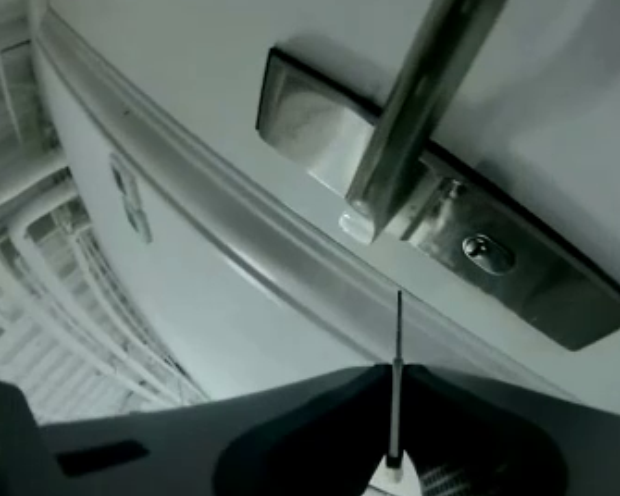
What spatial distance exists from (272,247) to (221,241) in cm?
7.7

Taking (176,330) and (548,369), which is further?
(176,330)

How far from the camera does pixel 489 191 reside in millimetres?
141

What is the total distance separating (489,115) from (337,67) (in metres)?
0.102

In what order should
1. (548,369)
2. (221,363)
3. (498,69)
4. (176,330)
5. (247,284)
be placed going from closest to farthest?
(498,69)
(548,369)
(247,284)
(221,363)
(176,330)

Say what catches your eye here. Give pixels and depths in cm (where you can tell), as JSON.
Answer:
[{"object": "thin metal key", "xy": [396, 398]}, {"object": "steel lock plate", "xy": [543, 287], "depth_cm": 14.7}, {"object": "round keyhole", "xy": [483, 252], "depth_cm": 16.1}, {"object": "lever handle", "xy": [432, 91], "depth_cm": 8.4}]

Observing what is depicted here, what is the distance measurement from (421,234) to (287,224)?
0.146m

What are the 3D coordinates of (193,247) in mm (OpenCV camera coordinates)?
(-197, -1, 487)

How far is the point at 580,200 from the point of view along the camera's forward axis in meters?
0.109

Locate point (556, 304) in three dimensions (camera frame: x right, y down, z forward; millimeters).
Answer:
(170, 44, 146)

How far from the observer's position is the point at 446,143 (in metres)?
0.147

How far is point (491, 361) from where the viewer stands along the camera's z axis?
0.757 ft

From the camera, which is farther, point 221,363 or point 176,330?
point 176,330

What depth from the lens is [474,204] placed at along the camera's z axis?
148 millimetres

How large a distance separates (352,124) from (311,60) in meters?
0.055

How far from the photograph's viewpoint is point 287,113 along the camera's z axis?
20.6cm

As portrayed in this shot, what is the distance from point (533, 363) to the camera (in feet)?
0.657

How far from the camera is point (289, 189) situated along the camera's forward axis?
0.864ft
